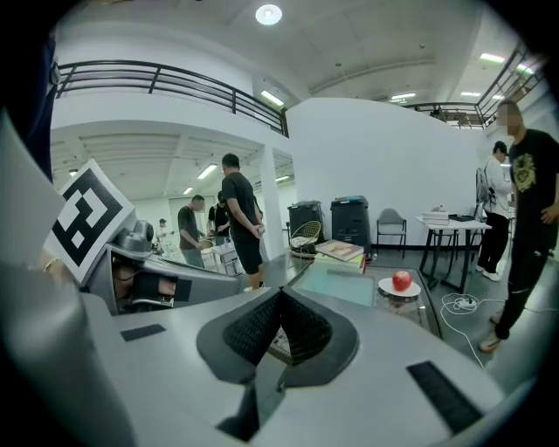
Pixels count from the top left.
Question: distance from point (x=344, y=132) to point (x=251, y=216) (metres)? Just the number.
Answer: 2.56

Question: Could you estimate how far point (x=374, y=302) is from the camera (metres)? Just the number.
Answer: 0.37

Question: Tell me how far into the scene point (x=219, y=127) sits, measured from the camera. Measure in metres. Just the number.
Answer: 1.70

